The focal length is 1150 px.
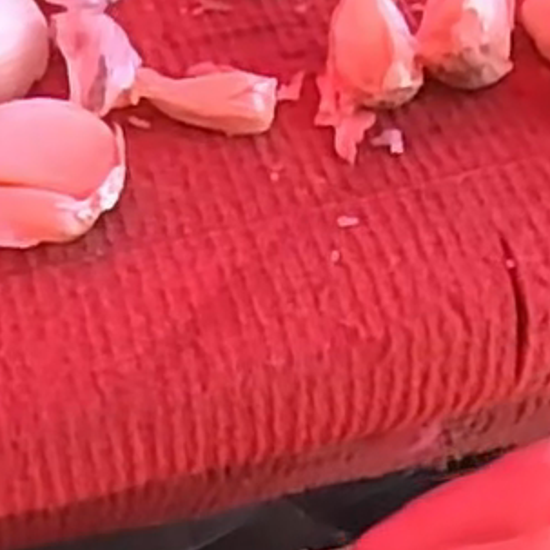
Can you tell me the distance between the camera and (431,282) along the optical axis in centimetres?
19.7

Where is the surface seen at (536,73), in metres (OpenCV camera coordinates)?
(0.051, -0.039, 0.231)

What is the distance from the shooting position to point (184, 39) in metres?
0.237

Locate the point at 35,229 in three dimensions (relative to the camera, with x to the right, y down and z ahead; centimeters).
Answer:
(-3.9, -0.7, 18.8)

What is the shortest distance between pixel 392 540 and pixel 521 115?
8.6 centimetres

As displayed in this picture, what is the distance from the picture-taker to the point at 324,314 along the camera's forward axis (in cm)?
19.2

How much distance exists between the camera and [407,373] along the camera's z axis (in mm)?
197

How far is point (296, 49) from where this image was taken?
9.28 inches

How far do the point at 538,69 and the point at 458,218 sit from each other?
0.147 ft

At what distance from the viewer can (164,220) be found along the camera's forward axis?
0.202m

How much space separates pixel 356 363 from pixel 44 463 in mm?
54

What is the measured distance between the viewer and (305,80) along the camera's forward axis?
0.226 m

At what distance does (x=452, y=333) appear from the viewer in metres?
0.196

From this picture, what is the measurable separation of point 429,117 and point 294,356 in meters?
0.060

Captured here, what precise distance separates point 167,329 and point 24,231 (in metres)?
0.028

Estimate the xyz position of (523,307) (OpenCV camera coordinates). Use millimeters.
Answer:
(42, 6, 199)

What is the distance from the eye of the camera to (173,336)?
0.613 ft

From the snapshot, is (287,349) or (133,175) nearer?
(287,349)

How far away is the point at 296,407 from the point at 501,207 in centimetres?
5.2
